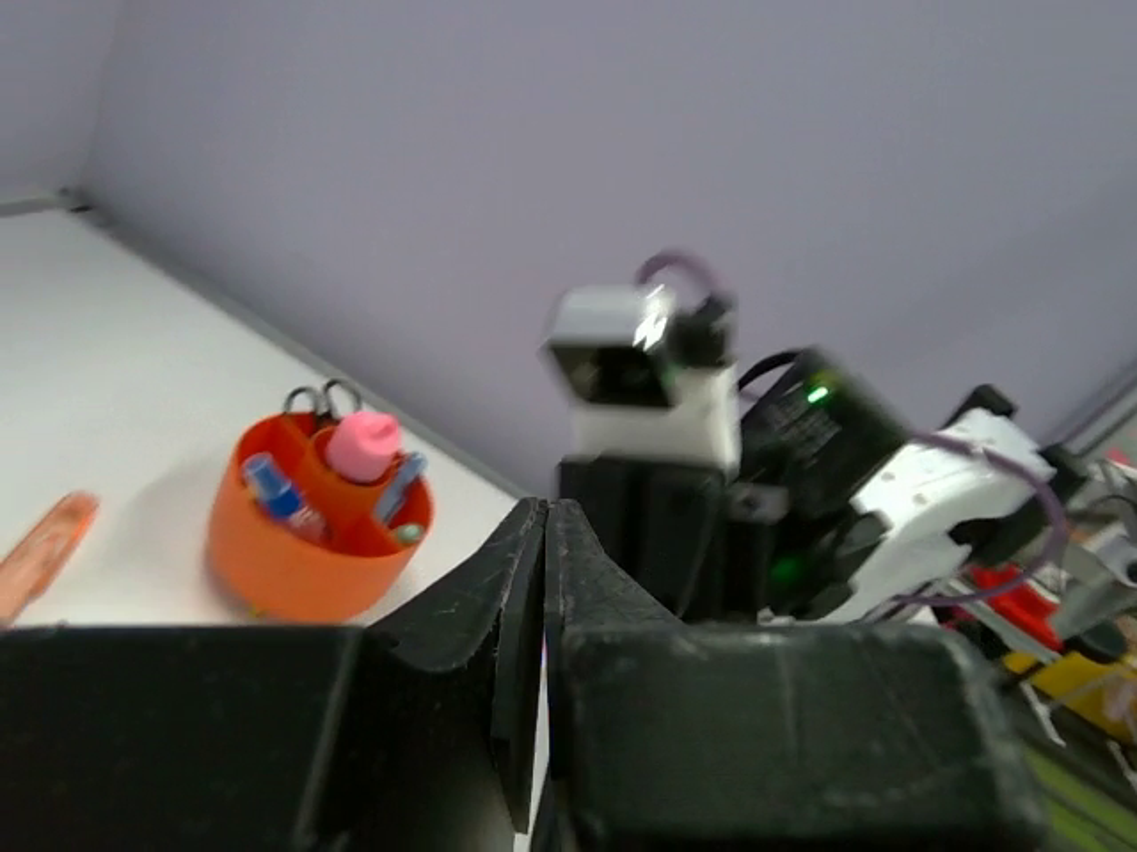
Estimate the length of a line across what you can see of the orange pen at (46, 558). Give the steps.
True size ~ 2.8 cm
Opposite edges: (26, 538), (59, 570)
Size in the image = sqrt((59 - 26)**2 + (570 - 538)**2) = 46 px
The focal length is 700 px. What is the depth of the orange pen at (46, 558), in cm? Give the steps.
Depth = focal length * true size / size in the image = 700 * 2.8 / 46 = 42.6 cm
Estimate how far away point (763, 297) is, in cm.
69.1
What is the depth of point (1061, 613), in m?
1.279
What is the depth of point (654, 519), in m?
0.229
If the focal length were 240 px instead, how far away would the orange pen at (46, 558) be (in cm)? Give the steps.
Depth = focal length * true size / size in the image = 240 * 2.8 / 46 = 14.6 cm
